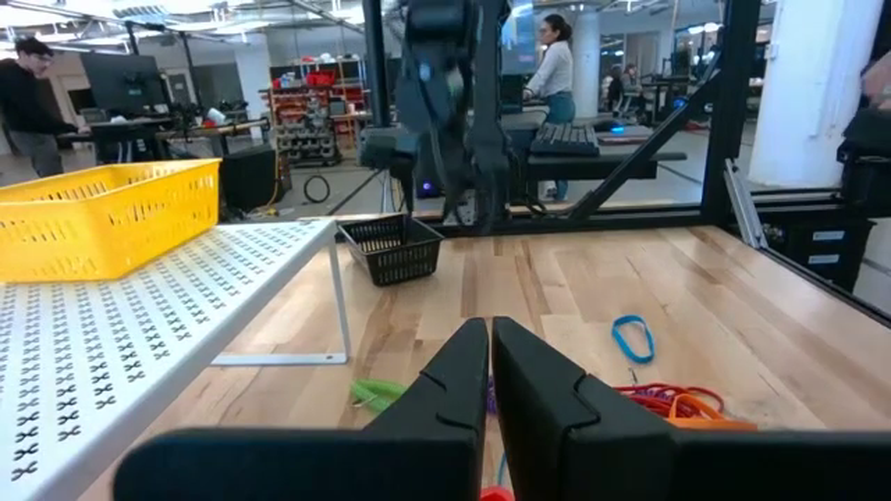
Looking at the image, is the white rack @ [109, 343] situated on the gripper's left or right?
left

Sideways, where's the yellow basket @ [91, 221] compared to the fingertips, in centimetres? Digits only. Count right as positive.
-22.5

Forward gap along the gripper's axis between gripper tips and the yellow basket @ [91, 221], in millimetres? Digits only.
161

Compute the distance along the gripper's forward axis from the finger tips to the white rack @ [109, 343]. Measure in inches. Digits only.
3.6

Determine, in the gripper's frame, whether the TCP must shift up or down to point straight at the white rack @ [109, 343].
down

